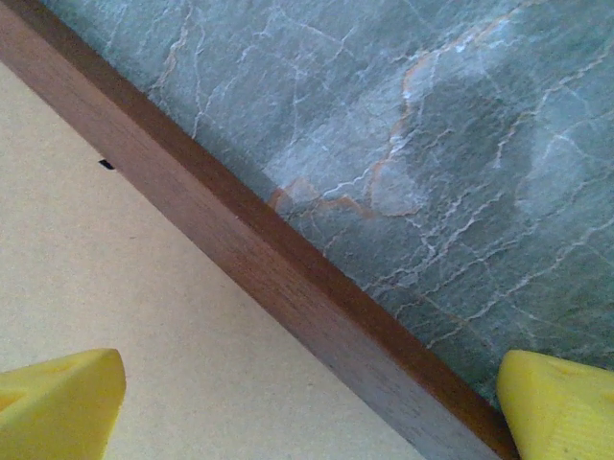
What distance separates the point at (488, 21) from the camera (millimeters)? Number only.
77
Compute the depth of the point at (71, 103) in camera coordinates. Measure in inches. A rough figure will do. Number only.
4
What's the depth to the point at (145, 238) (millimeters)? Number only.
127
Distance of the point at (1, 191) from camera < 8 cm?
No
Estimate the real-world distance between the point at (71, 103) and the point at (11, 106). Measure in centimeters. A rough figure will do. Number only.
4
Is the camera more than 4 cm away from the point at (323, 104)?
Yes
